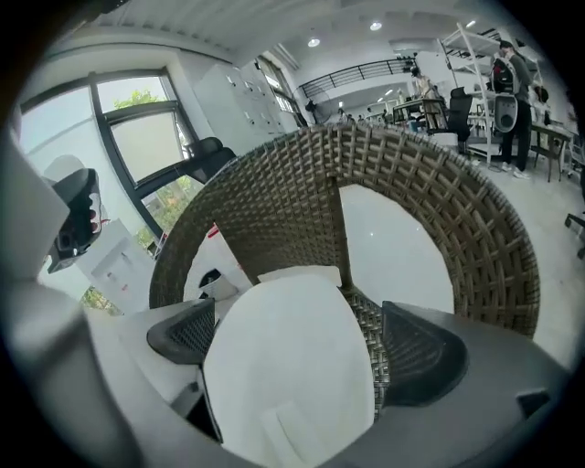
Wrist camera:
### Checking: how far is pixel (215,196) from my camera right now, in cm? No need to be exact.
~28 centimetres.

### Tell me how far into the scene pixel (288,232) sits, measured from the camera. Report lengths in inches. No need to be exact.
~11 inches.

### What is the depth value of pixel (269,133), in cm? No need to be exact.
~132 centimetres.

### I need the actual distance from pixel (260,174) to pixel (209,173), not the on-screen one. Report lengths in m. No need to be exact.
~0.95 metres.

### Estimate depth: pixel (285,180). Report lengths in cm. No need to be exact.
~23 centimetres.

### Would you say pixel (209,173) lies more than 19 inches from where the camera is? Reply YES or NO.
YES.

